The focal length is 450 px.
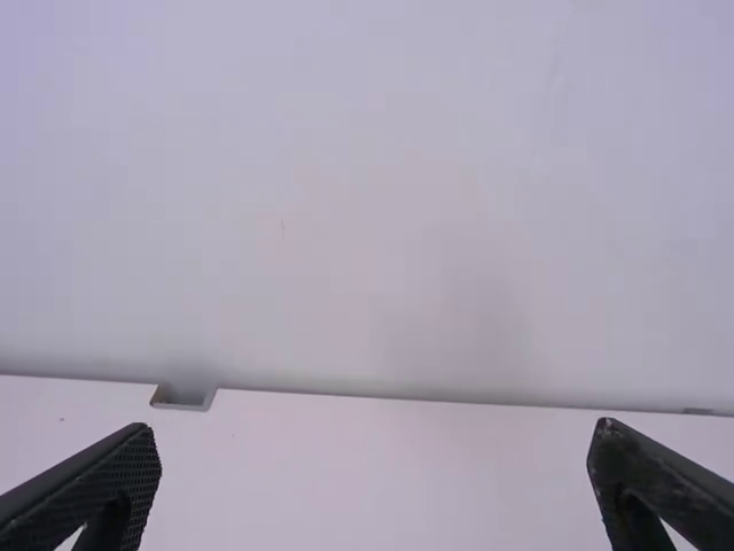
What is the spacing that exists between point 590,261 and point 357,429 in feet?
0.923

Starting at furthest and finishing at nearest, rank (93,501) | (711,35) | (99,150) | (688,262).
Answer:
(688,262) → (99,150) → (711,35) → (93,501)

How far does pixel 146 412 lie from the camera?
0.469m

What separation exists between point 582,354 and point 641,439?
0.437 metres

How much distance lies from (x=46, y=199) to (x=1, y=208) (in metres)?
0.048

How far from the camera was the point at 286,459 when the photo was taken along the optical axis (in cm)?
43.2

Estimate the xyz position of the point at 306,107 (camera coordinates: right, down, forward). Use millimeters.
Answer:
(-49, -137, 355)

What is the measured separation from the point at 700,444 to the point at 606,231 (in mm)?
261

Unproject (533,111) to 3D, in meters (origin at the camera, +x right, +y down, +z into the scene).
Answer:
(0.129, -0.132, 0.349)

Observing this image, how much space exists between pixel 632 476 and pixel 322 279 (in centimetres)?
37.5

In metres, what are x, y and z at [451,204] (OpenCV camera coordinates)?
(0.072, -0.066, 0.393)

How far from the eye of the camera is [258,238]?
41.9 cm

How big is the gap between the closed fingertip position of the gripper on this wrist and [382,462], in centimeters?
36.8

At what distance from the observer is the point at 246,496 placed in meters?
0.400

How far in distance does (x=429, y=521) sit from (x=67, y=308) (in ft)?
1.394

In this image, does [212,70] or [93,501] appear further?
[212,70]

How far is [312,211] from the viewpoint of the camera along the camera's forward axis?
40.3cm

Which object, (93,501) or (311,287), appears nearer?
(93,501)

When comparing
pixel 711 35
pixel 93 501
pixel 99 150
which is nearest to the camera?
pixel 93 501

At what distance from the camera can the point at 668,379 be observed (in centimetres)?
48.8

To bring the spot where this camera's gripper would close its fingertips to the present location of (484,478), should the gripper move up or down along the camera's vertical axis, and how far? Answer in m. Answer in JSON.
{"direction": "down", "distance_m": 0.152}

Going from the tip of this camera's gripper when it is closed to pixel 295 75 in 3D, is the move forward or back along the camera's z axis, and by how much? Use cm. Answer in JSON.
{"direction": "forward", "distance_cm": 24.8}

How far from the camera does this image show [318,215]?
1.325ft

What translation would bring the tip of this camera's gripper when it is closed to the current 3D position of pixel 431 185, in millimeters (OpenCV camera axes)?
(53, -116, 290)

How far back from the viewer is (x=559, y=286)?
433 mm

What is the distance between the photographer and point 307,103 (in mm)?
353

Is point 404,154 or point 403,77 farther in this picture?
point 404,154
